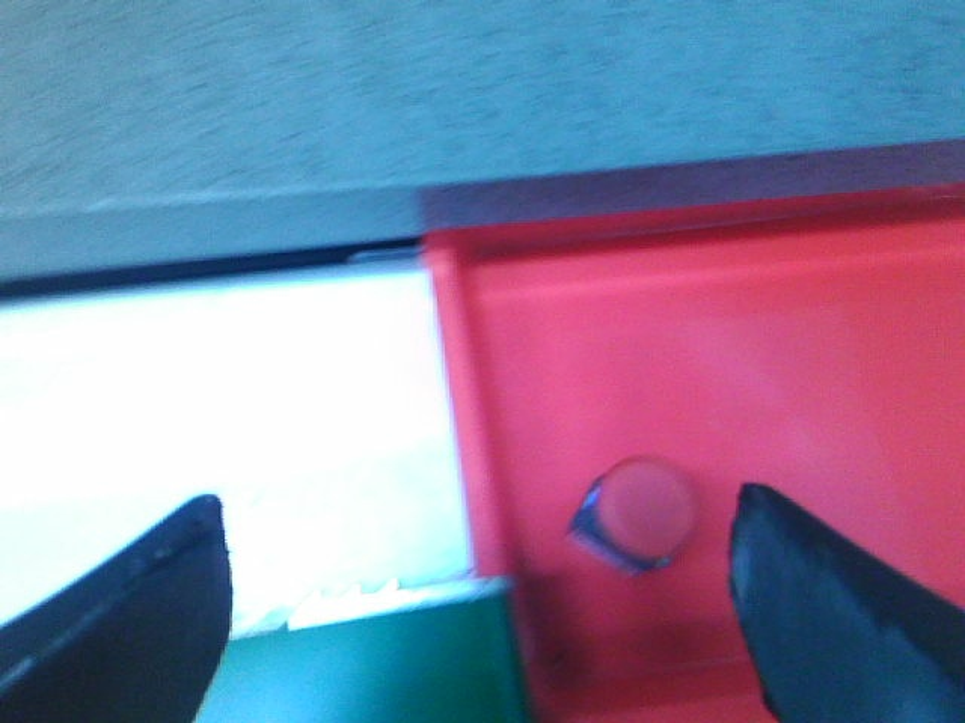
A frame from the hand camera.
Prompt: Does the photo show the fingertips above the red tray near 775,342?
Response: no

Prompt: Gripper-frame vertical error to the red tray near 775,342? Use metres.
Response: 0.062 m down

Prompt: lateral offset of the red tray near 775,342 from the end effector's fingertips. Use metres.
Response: 0.147 m right

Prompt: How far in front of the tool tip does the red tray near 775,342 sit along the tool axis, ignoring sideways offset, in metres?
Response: about 0.260 m

